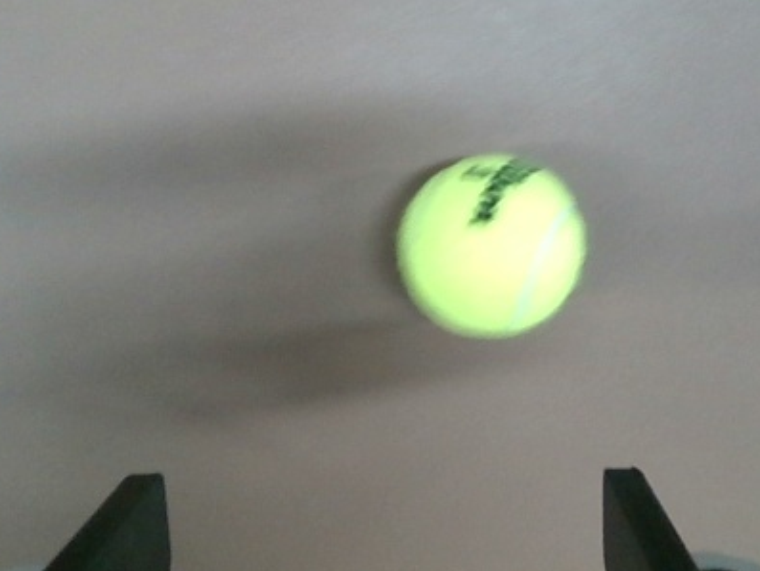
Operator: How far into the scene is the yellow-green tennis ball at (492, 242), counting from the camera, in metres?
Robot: Around 0.260 metres
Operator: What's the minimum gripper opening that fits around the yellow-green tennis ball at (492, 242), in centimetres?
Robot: Around 6.8 centimetres
